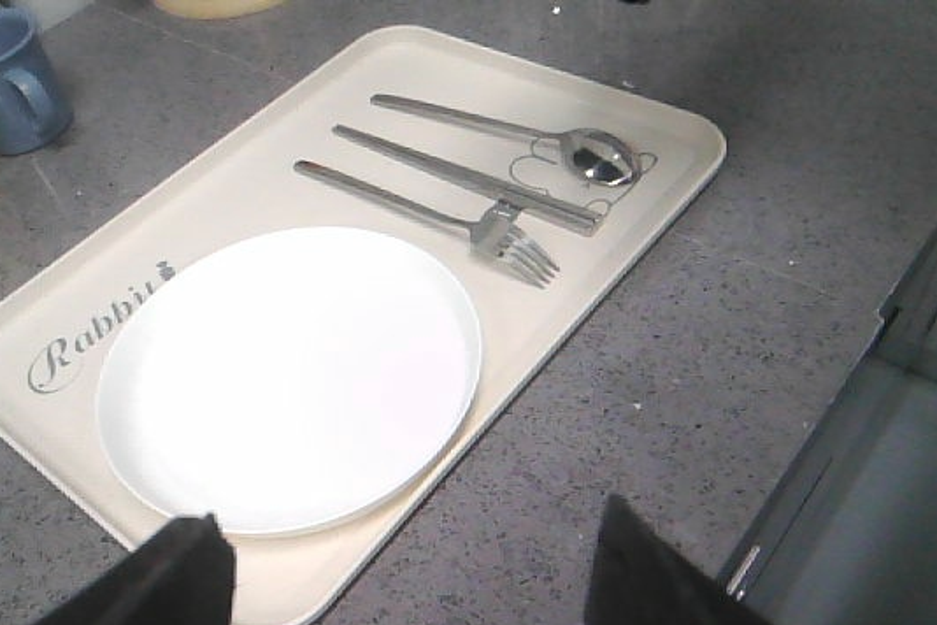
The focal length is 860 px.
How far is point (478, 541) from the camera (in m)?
0.357
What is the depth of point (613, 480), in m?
0.365
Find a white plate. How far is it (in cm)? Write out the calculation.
Location: (297, 373)
Edge pixels: (102, 444), (476, 319)
Span in pixels = sqrt((476 - 102)^2 + (444 - 319)^2) = 394 px
True span: about 18.1 cm
Distance = focal length * true span / span in pixels = 860 * 18.1 / 394 = 39.5 cm
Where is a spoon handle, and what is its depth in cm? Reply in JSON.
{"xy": [427, 109], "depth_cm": 54.3}
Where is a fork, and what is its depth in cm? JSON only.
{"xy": [500, 241], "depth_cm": 44.5}
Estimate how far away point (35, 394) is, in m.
0.441
